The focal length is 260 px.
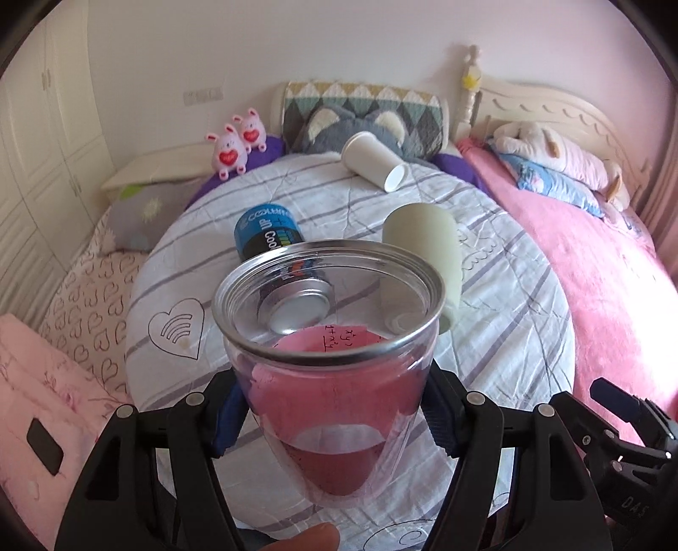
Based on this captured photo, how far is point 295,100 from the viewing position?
0.88 metres

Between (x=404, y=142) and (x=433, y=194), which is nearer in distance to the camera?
(x=433, y=194)

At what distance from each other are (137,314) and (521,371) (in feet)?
1.25

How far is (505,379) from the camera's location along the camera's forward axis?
180 mm

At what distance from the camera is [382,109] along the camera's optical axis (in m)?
0.85

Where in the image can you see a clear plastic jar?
(331, 360)

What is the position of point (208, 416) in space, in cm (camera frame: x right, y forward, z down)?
(-3.9, 6.8, 4.4)

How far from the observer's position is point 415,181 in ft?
1.33

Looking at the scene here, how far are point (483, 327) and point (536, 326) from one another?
75 mm

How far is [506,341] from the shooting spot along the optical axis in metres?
0.20

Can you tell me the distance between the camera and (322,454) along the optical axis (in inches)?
3.11

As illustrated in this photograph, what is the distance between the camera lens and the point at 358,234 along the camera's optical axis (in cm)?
30.5

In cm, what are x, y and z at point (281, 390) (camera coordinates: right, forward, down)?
(-1.5, 7.0, 3.2)

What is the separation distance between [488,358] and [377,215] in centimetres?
22.0

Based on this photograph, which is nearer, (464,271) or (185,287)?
(185,287)

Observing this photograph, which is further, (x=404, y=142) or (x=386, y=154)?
(x=404, y=142)

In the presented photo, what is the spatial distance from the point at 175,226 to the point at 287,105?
0.86 m

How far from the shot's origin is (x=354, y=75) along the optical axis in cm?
91.0
